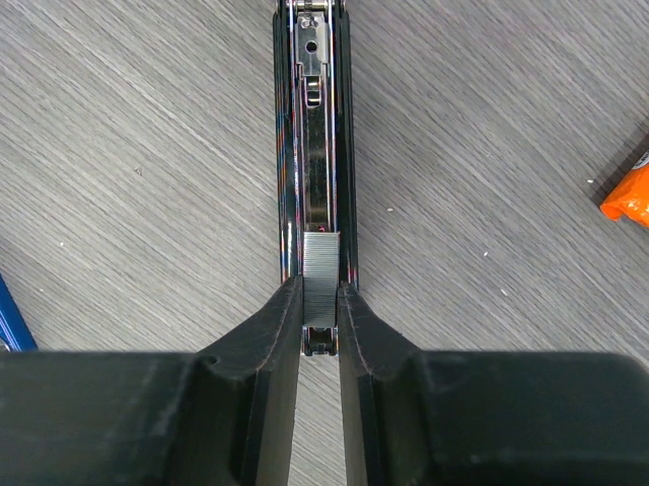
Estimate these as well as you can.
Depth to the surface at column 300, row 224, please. 5.7 inches.
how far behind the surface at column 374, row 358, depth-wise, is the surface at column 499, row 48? 3.7 inches.
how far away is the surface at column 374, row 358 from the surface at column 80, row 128 6.7 inches.
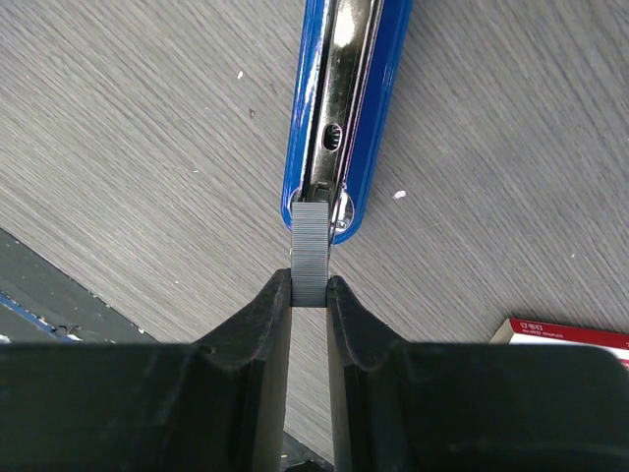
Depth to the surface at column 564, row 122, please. 5.4 inches.
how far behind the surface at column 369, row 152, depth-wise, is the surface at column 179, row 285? 3.2 inches.
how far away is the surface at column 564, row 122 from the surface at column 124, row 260 8.7 inches.
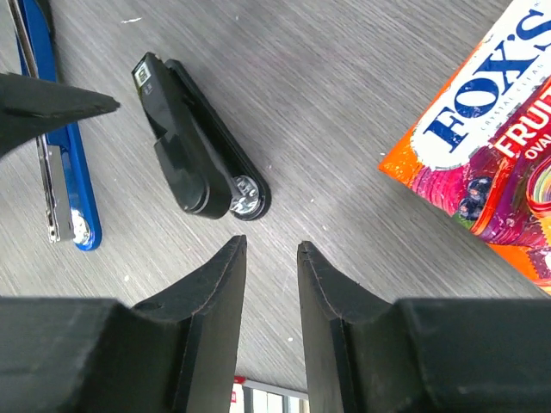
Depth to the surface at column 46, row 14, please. 13.5 inches.
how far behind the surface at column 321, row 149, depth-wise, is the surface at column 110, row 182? 3.5 inches.
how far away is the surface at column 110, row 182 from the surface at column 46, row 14 7.5 inches.
